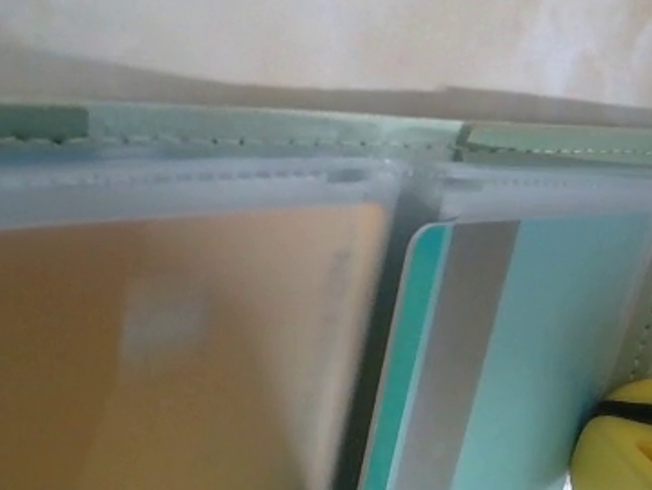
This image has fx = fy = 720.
the surface at x=551, y=55 distance from viewpoint (cm) = 9.7
the surface at x=280, y=216 depth (cm) = 7.8
the surface at x=280, y=216 → the surface at x=313, y=245 length (cm) = 0.6
the surface at x=444, y=205 ↔ the surface at x=563, y=224 distance (cm) = 2.4
camera-to-surface at x=140, y=367 distance (cm) = 7.2
measured depth of the surface at x=563, y=224 (cm) = 10.3
range delta the surface at x=444, y=205 minus the surface at x=31, y=218 (cm) = 2.6
